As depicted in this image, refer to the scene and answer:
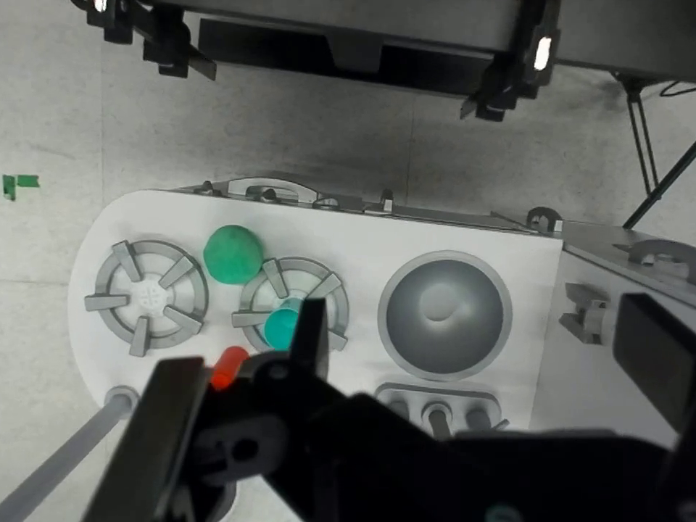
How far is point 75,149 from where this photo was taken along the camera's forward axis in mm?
1063

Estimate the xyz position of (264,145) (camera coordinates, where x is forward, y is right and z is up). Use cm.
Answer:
(104.1, -15.9, 22.4)

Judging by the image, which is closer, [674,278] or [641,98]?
[674,278]

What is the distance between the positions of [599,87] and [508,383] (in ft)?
2.152

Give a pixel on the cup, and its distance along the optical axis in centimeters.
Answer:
(280,329), 58.6 centimeters

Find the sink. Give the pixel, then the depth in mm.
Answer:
(443, 336), 661 mm

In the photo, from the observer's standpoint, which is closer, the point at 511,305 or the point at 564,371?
the point at 564,371

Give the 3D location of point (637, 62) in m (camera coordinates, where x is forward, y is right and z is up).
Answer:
(0.344, 0.193, 0.133)

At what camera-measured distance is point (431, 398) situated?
0.653m

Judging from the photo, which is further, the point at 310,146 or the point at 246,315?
the point at 310,146

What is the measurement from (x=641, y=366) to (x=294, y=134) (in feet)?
3.117

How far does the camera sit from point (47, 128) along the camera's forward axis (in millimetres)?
1058

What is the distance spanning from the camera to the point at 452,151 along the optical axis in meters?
1.023

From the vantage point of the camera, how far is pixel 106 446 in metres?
1.205

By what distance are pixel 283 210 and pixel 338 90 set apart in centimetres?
47.1

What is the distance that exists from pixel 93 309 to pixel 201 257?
5.55 inches

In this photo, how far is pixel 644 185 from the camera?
101.3 cm

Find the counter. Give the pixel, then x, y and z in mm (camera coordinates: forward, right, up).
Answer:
[365,268], at (641, 22, -9)

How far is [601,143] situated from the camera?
1.008 metres

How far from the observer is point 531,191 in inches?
40.41
